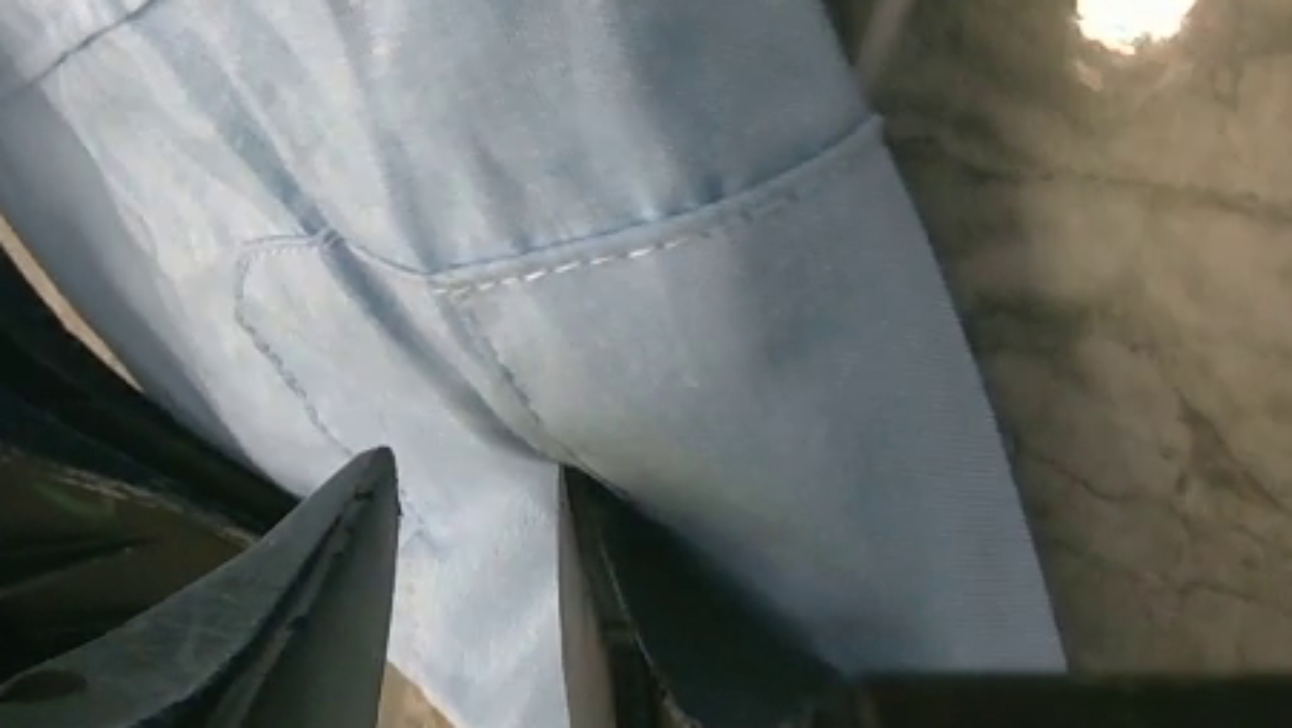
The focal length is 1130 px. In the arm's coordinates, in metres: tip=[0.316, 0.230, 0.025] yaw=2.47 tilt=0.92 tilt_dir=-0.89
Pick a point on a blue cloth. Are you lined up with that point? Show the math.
Blue cloth: at (373, 41)
Where the gripper would land, going straight down: (493, 464)
Offset right in the picture ~ -0.006 m
Offset up in the picture ~ 0.060 m
Picture right, in the arm's axes = (cos(yaw), sin(yaw)) = (cos(2.47), sin(2.47)) = (-0.783, 0.622)
Picture up, in the arm's axes = (-sin(yaw), cos(yaw)) = (-0.622, -0.783)
Move = offset right * picture right + offset up * picture up = -0.006 * (-0.783, 0.622) + 0.060 * (-0.622, -0.783) = (-0.033, -0.051) m
New position = tip + move = (0.316, 0.230) + (-0.033, -0.051) = (0.283, 0.179) m
Length of the move = sqrt((-0.033)**2 + (-0.051)**2) = 0.061 m
Lined up (within 0.02 m)? 0.061 >= 0.02, so no
